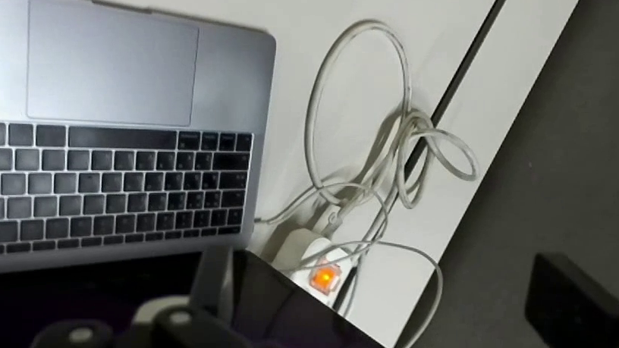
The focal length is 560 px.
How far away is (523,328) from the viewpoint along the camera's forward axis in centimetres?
74.3

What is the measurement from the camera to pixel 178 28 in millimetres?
466

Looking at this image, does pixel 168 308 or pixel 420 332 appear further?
pixel 420 332

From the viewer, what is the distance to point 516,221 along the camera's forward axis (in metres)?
0.803

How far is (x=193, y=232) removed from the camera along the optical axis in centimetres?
52.2

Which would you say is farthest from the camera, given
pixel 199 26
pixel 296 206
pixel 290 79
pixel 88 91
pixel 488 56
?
pixel 488 56

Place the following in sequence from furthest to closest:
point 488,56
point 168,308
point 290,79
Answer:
point 488,56, point 290,79, point 168,308

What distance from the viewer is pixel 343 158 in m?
0.640

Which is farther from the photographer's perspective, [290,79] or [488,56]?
[488,56]

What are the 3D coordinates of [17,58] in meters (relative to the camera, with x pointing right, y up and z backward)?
(-0.209, 0.082, -0.392)

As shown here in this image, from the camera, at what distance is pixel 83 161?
1.437 feet

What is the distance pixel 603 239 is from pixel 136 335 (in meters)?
0.741

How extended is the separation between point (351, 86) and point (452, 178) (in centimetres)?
25.0

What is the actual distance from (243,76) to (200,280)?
405mm

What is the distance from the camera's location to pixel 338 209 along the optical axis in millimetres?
648

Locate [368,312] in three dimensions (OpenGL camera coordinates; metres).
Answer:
(0.078, -0.186, -0.740)

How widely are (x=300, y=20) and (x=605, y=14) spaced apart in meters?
0.529

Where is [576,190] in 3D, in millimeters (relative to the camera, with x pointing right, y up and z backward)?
(358, -24, -771)

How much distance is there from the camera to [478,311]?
0.785 meters

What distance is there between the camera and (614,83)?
79.6 centimetres

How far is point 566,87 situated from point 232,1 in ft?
1.812

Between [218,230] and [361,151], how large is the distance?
0.208 metres
